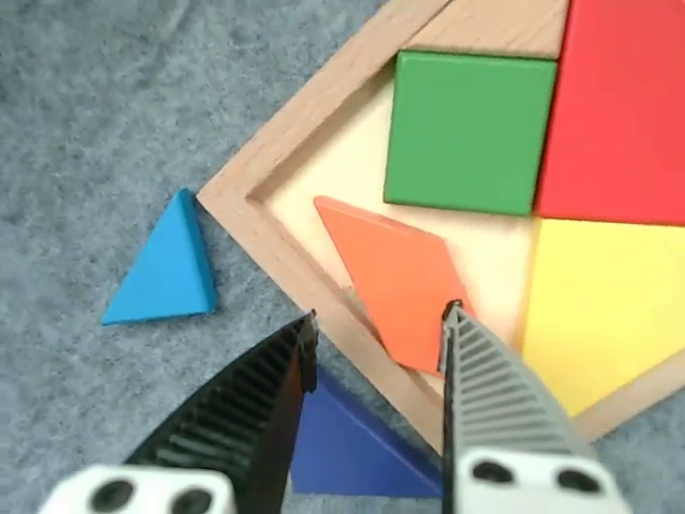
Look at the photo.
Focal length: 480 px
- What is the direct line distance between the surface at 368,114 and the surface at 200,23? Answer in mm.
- 48 millimetres.
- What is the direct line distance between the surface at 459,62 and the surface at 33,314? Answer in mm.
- 143 millimetres.
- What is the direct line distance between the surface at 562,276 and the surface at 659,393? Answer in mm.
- 42 millimetres.
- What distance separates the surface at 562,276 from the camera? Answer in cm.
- 11.9 centimetres.
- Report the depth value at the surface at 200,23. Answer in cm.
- 12.3 centimetres.
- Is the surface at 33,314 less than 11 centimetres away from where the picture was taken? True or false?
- False.
